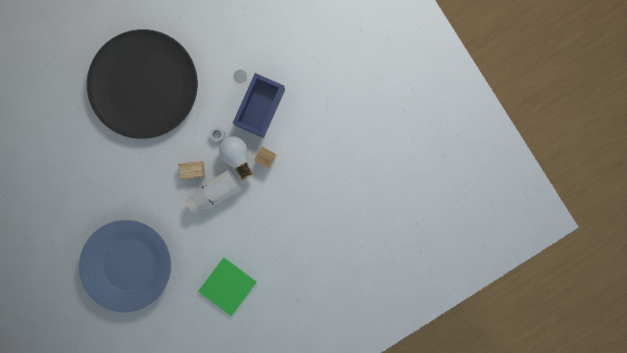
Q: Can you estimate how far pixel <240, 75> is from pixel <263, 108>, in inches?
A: ~3.1 in.
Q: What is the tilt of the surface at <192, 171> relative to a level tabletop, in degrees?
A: ~0°.
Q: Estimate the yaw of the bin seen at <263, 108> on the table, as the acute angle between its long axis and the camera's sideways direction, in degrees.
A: ~66°.
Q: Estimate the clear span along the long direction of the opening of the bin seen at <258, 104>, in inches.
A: ~3.4 in.
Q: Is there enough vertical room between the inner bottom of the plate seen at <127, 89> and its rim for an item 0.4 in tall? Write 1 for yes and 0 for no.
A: 1
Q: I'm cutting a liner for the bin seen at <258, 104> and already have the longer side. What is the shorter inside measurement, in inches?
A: ~1.8 in.
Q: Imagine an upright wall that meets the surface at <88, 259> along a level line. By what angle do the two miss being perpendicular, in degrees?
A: ~27°.
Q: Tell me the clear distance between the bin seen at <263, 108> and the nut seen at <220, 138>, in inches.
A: ~0.9 in.
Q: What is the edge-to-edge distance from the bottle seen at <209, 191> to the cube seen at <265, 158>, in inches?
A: ~2.0 in.
